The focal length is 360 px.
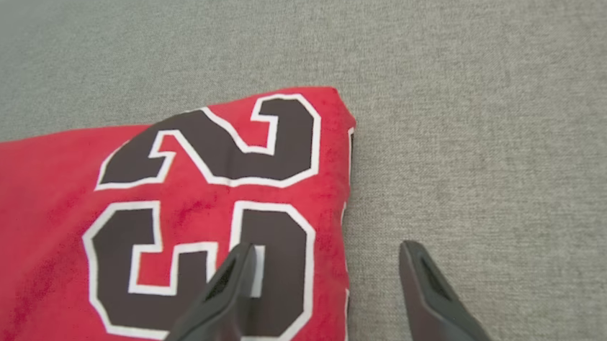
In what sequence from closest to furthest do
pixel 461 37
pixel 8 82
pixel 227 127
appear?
pixel 227 127, pixel 461 37, pixel 8 82

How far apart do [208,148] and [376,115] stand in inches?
3.11

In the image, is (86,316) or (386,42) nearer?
(86,316)

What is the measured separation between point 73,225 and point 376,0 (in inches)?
7.29

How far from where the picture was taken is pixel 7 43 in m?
0.330

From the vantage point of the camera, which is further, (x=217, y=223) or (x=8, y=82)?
(x=8, y=82)

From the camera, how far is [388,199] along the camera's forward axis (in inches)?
5.71

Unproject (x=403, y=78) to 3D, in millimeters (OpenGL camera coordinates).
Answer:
(47, 43, -175)

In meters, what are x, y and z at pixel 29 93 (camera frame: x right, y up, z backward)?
(-0.194, 0.054, -0.267)

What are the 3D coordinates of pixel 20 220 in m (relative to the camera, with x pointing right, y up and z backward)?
(-0.111, -0.020, -0.141)

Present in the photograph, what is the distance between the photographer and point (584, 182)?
12.8cm

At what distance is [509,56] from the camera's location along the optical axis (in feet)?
0.542

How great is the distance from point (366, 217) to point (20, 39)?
349 mm

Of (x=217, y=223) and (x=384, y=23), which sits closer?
(x=217, y=223)

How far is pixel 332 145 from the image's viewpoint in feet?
0.416

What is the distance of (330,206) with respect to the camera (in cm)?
11.4

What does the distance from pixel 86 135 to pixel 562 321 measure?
196 mm

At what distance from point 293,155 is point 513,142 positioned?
9.0 cm

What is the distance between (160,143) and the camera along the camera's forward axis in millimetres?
136

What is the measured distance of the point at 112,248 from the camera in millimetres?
120

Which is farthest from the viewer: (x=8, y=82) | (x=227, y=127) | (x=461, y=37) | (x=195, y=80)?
(x=8, y=82)

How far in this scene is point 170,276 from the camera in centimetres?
11.1
